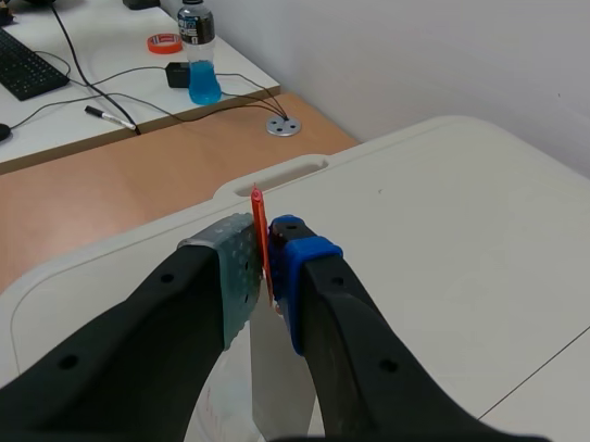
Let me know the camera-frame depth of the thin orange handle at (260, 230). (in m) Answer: around 0.125 metres
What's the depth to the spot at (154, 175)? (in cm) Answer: around 77.6 centimetres
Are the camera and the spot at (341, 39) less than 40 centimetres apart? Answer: no
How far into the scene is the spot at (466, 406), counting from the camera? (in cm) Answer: around 27.0 centimetres
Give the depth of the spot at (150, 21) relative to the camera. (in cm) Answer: around 126.4 centimetres
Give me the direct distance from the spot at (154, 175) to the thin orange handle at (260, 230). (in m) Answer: around 0.699 metres
